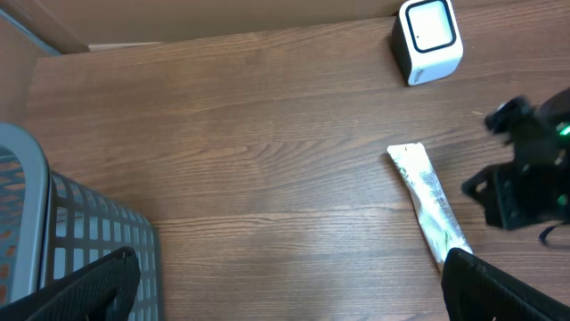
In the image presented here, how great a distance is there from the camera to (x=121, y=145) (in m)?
0.552

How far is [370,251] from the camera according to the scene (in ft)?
1.486

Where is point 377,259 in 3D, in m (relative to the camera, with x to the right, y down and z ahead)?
(0.140, 0.152, 0.449)

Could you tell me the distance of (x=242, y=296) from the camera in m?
0.450

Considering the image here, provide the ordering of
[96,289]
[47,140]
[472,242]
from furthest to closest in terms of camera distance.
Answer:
[47,140] → [472,242] → [96,289]

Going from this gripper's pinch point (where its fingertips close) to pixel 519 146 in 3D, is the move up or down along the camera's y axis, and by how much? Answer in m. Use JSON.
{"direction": "up", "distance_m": 0.049}

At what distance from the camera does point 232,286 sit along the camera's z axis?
1.497 ft

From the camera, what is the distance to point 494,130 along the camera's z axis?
12.68 inches

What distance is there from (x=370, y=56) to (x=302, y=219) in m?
0.340

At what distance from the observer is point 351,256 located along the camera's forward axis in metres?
0.454

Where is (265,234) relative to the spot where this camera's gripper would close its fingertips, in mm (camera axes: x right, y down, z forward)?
(-34, 85, 381)

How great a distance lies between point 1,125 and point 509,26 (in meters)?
0.780

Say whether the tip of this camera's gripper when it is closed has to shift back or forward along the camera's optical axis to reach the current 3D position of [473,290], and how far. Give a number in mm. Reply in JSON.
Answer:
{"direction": "back", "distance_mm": 19}

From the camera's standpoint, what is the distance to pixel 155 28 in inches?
24.84

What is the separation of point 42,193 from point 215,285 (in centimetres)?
29.8

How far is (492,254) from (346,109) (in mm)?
327

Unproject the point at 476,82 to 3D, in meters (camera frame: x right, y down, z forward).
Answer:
(0.346, -0.144, 0.524)

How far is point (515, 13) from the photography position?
0.561m

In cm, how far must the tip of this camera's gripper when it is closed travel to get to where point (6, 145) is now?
28.7

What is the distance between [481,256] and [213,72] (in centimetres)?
57.0

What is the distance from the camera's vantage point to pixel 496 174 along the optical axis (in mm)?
302

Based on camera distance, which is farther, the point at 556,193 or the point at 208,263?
the point at 208,263

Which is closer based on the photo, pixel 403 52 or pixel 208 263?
pixel 208 263

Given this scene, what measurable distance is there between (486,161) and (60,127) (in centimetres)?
80.0

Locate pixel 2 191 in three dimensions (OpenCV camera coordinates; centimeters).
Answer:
(-34.1, 3.6, 34.3)

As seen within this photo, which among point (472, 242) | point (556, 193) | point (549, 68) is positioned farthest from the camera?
point (549, 68)

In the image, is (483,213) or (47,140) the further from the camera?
(47,140)
